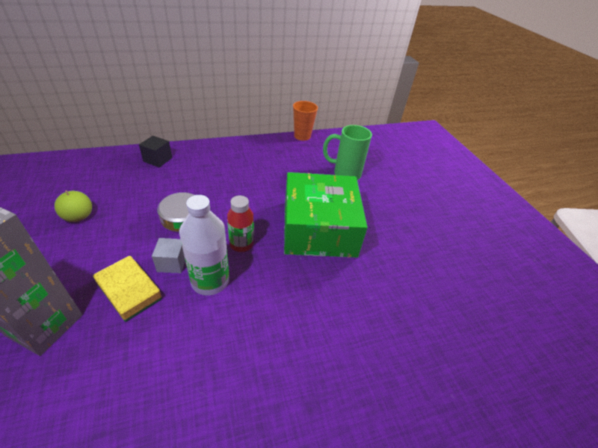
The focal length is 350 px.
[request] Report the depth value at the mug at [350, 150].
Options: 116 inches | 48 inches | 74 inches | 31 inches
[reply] 31 inches
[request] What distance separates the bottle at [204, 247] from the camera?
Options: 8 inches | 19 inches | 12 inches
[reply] 19 inches
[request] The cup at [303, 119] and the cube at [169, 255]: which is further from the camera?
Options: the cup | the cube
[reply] the cup
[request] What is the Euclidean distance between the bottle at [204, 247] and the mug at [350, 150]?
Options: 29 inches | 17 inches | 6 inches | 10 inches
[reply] 17 inches
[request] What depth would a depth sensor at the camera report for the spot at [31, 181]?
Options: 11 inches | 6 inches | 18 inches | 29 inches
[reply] 29 inches
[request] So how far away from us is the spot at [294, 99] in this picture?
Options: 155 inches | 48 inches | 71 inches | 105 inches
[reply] 48 inches
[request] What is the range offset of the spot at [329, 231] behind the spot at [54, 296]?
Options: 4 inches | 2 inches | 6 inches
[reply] 6 inches
